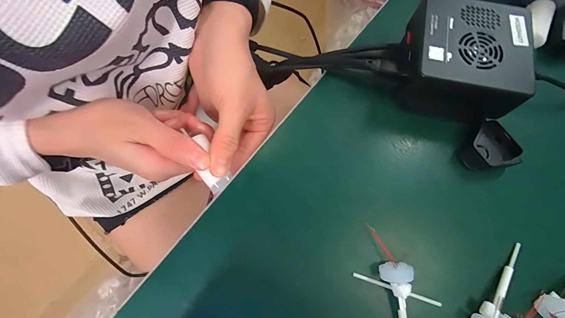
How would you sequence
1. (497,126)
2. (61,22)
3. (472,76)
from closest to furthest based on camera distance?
1. (61,22)
2. (472,76)
3. (497,126)

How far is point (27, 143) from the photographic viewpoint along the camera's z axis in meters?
0.213

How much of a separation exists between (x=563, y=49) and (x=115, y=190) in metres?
0.490

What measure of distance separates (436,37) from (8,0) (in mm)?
238

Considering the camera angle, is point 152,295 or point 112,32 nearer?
point 112,32

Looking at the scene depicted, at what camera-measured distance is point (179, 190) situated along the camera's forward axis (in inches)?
16.94

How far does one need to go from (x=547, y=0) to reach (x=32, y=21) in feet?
1.199

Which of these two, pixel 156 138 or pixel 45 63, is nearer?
pixel 45 63

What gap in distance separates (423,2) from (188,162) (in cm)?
21.2

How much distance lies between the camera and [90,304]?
1.964 ft

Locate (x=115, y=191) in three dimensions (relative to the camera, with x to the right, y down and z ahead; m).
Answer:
(-0.213, 0.041, 0.367)

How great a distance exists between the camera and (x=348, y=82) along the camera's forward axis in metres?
0.231

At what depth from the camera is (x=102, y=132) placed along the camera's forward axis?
20.6 centimetres

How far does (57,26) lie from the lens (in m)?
0.152

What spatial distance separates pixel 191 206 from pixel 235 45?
0.947ft

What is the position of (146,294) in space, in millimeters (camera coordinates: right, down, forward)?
(-90, 91, 191)

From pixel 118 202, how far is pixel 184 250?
0.794 ft

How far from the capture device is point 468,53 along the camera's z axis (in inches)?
7.10

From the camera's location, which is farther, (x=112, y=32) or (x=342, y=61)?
(x=342, y=61)

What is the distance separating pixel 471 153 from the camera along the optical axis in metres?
0.196

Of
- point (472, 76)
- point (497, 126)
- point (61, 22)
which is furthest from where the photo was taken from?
point (497, 126)

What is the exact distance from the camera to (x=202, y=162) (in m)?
0.211

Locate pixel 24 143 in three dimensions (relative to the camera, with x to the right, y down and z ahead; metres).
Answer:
(-0.187, -0.011, 0.212)
